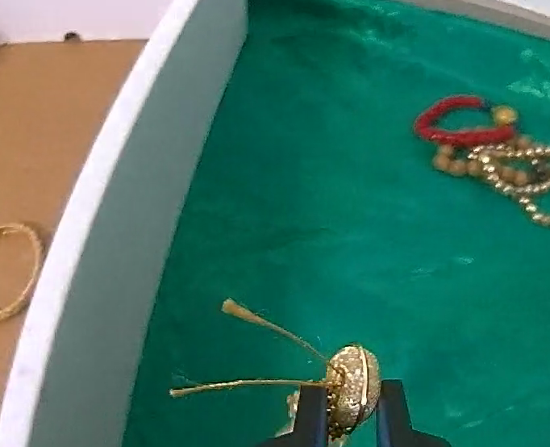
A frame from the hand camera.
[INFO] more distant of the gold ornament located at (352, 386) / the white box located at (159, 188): the white box
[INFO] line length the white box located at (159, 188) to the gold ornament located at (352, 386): 17 cm
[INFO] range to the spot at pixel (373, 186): 31 cm
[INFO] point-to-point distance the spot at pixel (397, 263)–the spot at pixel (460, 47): 20 cm
